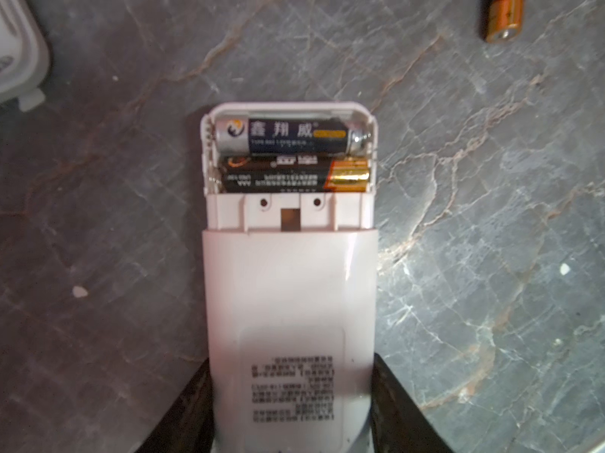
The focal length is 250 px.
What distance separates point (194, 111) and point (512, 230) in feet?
0.441

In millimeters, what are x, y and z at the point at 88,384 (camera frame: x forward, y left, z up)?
(90, 78, -54)

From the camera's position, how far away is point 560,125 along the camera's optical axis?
111mm

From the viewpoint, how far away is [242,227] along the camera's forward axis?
0.080 meters

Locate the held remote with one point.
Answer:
[289, 283]

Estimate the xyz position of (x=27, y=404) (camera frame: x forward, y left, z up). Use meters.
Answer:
(0.087, 0.099, -0.060)

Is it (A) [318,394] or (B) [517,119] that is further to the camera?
(B) [517,119]

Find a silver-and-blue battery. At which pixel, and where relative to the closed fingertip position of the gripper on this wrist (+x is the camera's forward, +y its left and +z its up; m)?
(292, 137), offset (-0.011, -0.002, 0.078)

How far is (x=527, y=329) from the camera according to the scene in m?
0.117

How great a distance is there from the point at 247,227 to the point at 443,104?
0.088m

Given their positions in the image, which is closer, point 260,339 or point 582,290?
point 260,339

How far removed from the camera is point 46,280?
8.5 cm

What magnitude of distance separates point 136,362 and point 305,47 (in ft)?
0.408

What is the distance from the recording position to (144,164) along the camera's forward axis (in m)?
0.087

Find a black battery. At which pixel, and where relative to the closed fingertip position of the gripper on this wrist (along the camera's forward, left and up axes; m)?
(295, 176), offset (-0.012, -0.003, 0.065)

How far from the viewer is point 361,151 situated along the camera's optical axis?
9.0cm

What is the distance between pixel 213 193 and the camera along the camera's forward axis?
83 millimetres

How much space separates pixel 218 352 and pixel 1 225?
8.4 cm

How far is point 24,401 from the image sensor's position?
0.284 feet

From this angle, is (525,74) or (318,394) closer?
(318,394)
